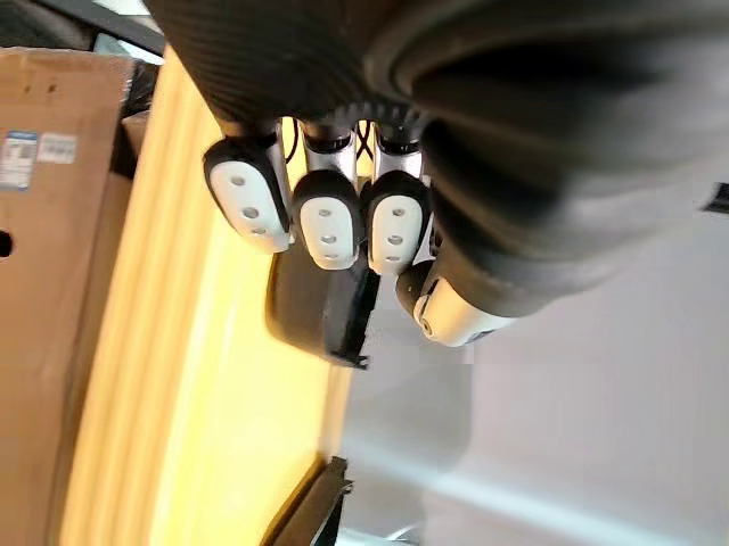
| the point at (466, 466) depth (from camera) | 88 centimeters. |
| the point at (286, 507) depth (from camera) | 34 centimeters. |
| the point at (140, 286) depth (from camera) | 16 centimeters. |
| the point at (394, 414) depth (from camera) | 92 centimeters. |
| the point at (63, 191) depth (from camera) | 34 centimeters. |
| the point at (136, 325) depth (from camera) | 16 centimeters. |
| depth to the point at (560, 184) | 4 centimeters. |
